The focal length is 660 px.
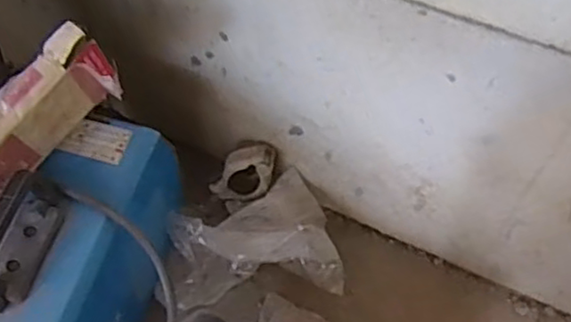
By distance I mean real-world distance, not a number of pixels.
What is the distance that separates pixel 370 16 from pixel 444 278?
0.370m

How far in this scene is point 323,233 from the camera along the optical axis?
79.0 centimetres

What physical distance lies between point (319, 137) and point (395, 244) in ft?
0.601

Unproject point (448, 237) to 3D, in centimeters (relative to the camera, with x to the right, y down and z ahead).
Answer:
(18.4, 8.8, 77.9)

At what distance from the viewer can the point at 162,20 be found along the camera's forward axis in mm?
705

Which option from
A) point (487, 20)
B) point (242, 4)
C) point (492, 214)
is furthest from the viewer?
point (492, 214)

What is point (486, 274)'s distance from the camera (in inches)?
31.26

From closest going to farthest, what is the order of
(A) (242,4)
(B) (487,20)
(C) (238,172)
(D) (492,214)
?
(B) (487,20) → (A) (242,4) → (D) (492,214) → (C) (238,172)

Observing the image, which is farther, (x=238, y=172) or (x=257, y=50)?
(x=238, y=172)

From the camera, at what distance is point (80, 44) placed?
1.776 feet

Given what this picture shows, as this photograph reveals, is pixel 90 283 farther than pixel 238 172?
No

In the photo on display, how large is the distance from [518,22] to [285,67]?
234 millimetres

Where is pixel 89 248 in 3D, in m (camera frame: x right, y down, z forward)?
(-0.175, 0.078, 0.577)

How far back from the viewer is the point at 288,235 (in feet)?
2.502

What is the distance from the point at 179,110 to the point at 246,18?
0.222 m

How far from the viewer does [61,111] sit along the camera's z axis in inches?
22.03

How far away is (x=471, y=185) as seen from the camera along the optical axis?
0.686 metres

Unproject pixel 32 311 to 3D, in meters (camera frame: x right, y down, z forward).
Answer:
(-0.217, 0.129, 0.544)

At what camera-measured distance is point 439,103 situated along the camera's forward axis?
622 mm

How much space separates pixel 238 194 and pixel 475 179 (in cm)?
27.2

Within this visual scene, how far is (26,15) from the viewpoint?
78.0 cm

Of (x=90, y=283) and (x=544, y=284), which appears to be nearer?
(x=90, y=283)

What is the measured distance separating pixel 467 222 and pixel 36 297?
0.454 metres
